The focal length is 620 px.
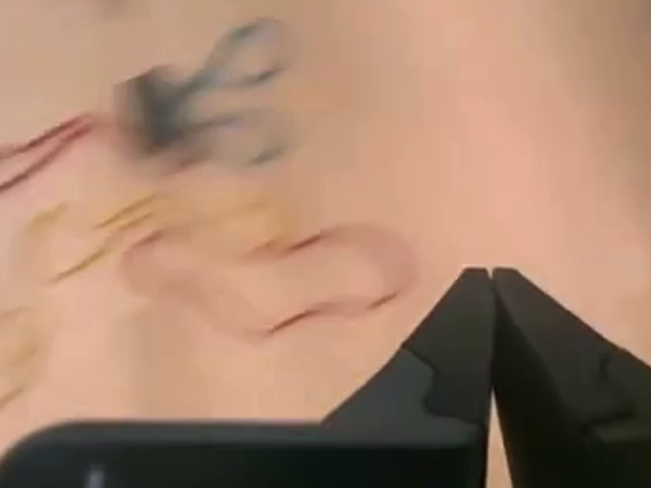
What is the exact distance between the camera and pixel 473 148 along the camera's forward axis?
324mm

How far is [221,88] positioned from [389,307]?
0.542 ft

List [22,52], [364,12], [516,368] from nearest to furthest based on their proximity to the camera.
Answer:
[516,368] → [364,12] → [22,52]

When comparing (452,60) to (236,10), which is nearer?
(452,60)

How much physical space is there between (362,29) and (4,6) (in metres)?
0.242

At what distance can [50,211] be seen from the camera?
0.383 m

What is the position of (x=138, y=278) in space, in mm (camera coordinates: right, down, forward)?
(-98, 18, 357)

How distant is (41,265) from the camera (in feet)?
1.231

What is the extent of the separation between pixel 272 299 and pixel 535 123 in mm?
167

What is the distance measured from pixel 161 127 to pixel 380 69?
0.432ft

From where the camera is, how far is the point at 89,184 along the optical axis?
0.381 m

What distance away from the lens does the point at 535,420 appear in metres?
0.078

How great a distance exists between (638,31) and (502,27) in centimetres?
7.5

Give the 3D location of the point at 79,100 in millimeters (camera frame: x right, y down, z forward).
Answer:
(-146, -87, 398)

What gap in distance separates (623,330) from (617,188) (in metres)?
0.072

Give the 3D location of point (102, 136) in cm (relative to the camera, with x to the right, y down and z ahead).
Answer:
(-12.9, -6.4, 38.7)

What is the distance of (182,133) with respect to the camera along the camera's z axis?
14.70 inches

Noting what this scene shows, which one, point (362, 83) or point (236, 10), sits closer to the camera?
point (362, 83)

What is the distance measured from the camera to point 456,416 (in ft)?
0.200

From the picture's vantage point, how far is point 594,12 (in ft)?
1.064

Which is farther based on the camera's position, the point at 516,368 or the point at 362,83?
the point at 362,83

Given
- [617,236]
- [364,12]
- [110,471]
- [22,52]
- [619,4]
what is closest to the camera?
[110,471]

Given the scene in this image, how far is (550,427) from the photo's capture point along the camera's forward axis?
0.072m
